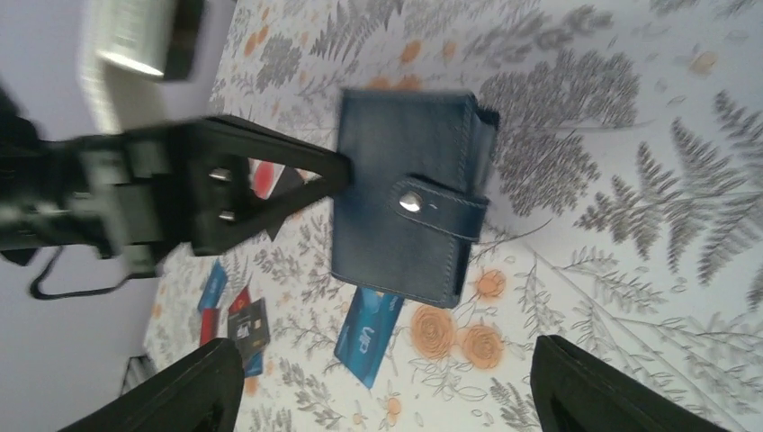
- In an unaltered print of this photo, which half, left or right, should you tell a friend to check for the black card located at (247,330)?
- Left.
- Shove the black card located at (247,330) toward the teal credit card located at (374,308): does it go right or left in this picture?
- Right.
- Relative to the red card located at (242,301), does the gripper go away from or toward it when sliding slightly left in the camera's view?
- Toward.
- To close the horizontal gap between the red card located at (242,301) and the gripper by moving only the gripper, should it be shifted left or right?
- Left.
